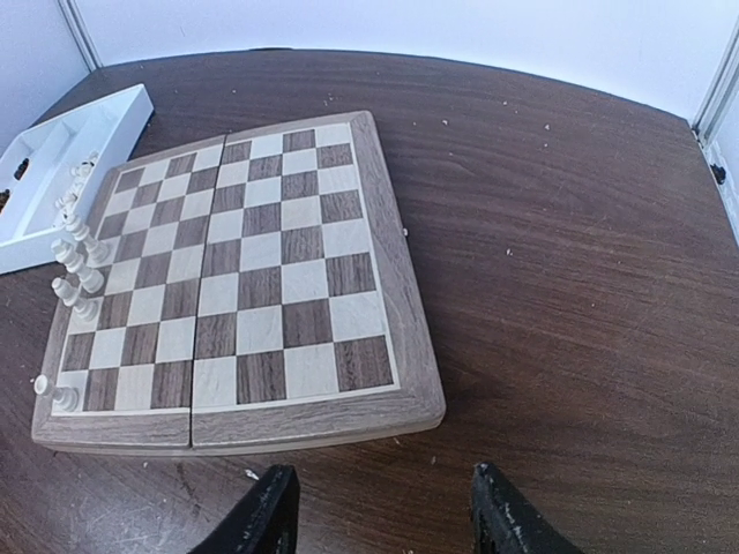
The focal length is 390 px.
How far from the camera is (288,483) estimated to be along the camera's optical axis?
8.6 cm

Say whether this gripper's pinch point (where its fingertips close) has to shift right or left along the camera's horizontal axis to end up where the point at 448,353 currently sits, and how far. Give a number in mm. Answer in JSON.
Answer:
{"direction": "right", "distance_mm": 45}

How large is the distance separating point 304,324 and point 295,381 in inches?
1.41

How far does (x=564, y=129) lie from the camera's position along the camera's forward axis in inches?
14.67

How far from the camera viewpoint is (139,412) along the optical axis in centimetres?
19.9

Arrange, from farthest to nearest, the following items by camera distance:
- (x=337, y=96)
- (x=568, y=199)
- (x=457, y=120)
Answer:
1. (x=337, y=96)
2. (x=457, y=120)
3. (x=568, y=199)

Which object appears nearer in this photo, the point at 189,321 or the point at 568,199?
the point at 189,321

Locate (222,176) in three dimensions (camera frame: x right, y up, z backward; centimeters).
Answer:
(-13.1, 8.4, -31.4)

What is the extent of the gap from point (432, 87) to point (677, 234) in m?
0.313

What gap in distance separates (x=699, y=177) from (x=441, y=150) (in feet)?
1.008

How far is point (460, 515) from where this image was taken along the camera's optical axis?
184 millimetres

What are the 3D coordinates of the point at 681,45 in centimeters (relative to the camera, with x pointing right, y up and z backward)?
(40.7, 30.2, -34.5)

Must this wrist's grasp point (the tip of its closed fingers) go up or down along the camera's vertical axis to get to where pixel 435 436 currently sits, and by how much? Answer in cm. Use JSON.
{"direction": "down", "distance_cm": 4.0}

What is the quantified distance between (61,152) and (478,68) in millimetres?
601

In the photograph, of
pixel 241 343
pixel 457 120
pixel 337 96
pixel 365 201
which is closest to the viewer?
pixel 241 343

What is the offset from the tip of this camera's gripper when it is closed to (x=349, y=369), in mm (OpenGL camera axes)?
(-16, 1, -121)

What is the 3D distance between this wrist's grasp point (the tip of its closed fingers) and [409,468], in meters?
0.124

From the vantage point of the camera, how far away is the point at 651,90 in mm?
414

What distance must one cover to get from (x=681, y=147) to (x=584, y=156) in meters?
0.167

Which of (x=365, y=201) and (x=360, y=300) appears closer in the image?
(x=360, y=300)

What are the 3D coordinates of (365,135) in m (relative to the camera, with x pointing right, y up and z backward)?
(-0.008, 0.122, -0.334)

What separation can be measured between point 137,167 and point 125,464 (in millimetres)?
280

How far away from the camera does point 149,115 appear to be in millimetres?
440

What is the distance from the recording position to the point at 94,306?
241mm

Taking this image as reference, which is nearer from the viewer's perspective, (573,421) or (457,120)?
(573,421)

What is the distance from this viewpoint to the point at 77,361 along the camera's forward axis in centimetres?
22.0

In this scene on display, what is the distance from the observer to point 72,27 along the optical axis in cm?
55.9
